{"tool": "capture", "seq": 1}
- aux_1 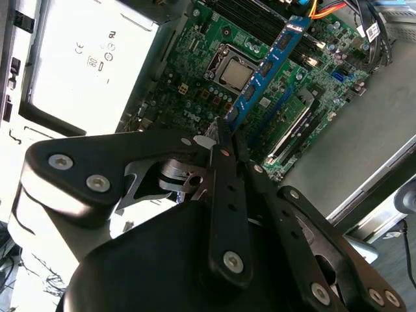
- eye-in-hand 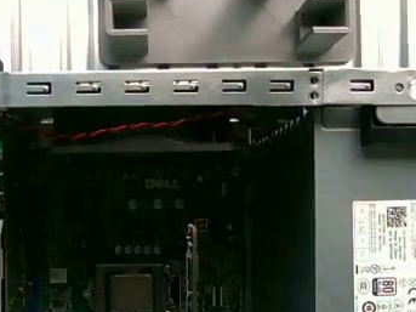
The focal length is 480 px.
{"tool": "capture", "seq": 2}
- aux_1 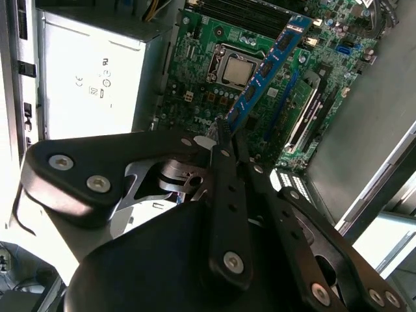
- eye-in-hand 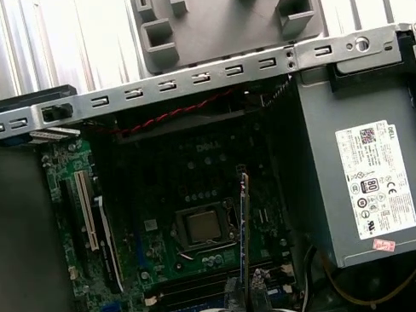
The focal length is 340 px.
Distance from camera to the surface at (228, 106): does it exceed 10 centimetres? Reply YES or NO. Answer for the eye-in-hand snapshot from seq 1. YES.
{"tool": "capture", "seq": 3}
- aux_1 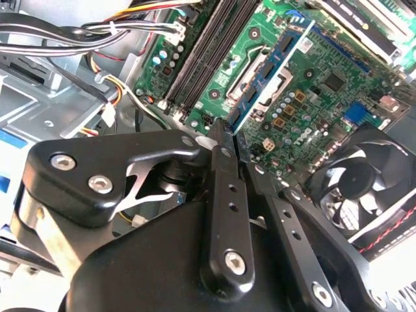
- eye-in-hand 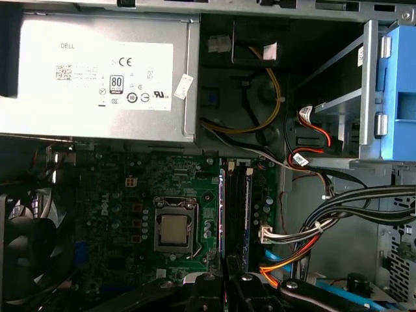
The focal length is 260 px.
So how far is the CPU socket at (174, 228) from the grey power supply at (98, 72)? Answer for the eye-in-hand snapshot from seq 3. About 19.5 centimetres.
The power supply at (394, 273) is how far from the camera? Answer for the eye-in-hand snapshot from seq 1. Depth: 24.0 centimetres.
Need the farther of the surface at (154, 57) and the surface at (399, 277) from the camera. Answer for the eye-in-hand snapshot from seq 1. I'd go with the surface at (154, 57).
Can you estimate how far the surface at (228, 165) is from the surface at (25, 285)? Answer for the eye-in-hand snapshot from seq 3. approx 21.3 centimetres
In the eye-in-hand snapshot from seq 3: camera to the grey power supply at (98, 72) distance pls Around 16.2 centimetres.
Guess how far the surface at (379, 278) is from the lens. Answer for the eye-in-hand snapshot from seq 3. About 32.7 centimetres from the camera.
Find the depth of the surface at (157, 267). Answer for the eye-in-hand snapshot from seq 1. I'd say 36.0 centimetres.
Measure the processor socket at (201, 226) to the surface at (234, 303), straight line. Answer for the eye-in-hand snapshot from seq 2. Just about 23.3 centimetres.
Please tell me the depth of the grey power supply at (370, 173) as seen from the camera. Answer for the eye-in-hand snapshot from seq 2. Approximately 22.9 centimetres.
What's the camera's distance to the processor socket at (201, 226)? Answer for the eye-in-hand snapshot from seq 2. I'd estimate 36.7 centimetres.
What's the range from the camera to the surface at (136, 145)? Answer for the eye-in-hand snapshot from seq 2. Roughly 37.5 centimetres from the viewpoint.
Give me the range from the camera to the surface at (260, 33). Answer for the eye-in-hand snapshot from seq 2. About 38.2 centimetres.
